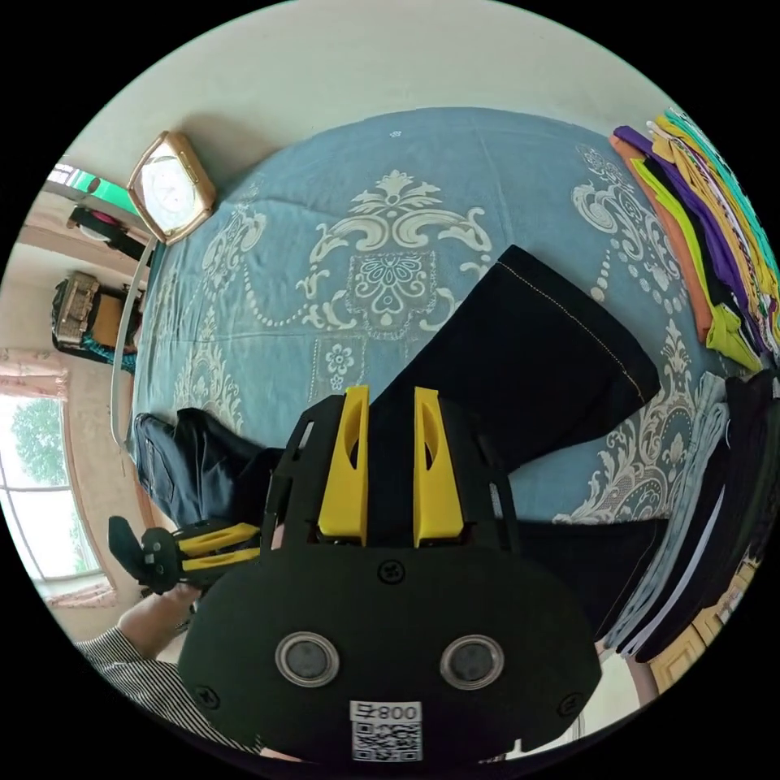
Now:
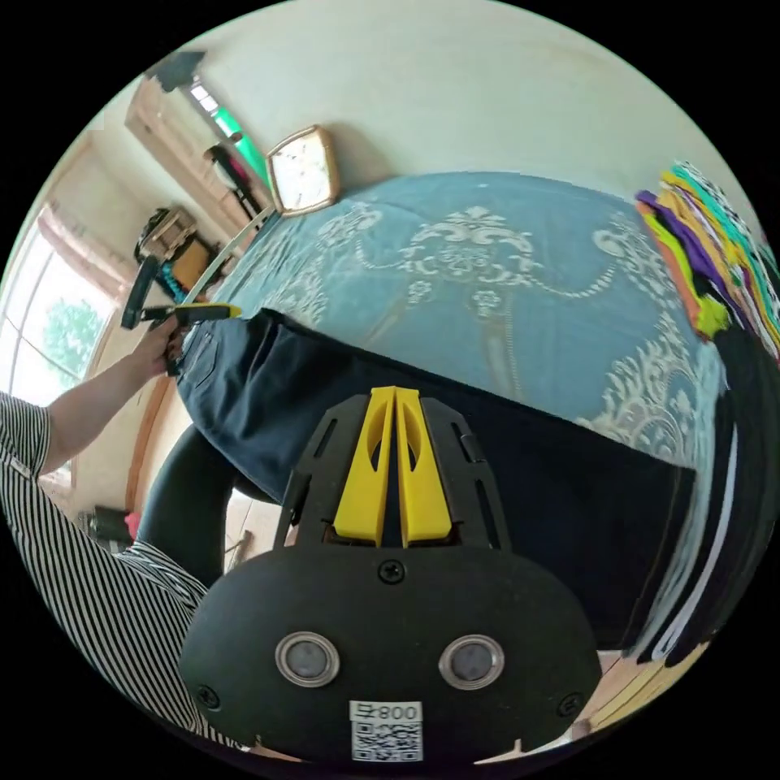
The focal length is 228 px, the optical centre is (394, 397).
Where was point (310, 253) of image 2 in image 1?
[201, 303]
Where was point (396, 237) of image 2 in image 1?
[290, 259]
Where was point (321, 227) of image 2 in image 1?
[204, 256]
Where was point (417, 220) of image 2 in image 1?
[311, 220]
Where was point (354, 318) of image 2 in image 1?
[276, 416]
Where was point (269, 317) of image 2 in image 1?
[190, 422]
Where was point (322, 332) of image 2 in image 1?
[249, 439]
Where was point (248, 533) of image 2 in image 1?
hidden
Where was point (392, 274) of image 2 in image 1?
[298, 334]
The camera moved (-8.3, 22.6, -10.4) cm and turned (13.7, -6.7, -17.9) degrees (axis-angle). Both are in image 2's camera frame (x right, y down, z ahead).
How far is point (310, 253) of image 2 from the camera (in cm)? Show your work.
Match in image 1: (201, 303)
Lens distortion: too large to triangulate
Depth ≈ 66.3 cm
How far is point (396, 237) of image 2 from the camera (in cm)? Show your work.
Match in image 1: (290, 259)
Lens distortion: too large to triangulate
Depth ≈ 52.9 cm
